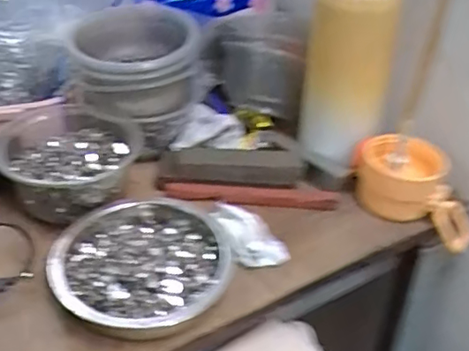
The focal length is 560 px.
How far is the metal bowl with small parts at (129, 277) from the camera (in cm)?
40.5
